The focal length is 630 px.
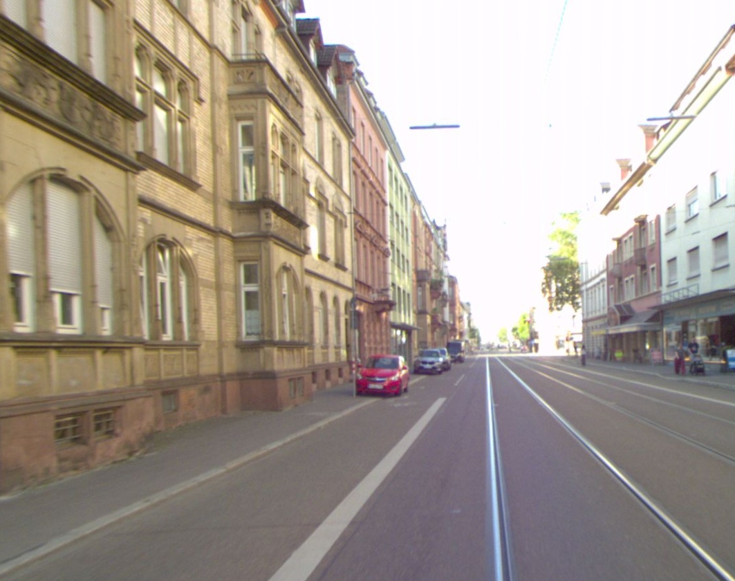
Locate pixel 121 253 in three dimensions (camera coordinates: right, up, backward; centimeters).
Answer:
(-367, 51, -1083)

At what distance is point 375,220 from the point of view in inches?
1548

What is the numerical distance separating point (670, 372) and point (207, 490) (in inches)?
1056

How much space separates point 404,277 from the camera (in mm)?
50279

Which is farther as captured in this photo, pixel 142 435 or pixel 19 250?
pixel 142 435

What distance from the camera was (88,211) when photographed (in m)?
10.2

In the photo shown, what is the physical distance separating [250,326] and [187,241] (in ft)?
10.3

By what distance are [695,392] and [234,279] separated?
47.4 ft

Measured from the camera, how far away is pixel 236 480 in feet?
30.1

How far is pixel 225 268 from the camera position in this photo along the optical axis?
1698 cm

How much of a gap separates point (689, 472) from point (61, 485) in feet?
26.2

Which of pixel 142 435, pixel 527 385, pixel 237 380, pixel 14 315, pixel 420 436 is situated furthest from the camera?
pixel 527 385

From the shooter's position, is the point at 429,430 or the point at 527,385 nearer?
the point at 429,430

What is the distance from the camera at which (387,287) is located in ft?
142

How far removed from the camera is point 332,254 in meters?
28.4

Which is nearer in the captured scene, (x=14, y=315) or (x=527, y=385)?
(x=14, y=315)

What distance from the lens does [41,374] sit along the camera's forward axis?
8911 mm

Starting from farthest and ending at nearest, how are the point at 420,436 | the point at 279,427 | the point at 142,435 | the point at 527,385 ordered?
the point at 527,385 > the point at 279,427 > the point at 420,436 > the point at 142,435

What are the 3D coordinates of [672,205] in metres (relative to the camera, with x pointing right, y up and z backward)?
(18.47, 5.20, -35.78)

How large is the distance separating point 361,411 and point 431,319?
43.8 m

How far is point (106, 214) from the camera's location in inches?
420

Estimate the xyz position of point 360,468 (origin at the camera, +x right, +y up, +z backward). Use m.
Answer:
(-0.04, -2.60, -9.12)

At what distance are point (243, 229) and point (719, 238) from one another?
22698mm
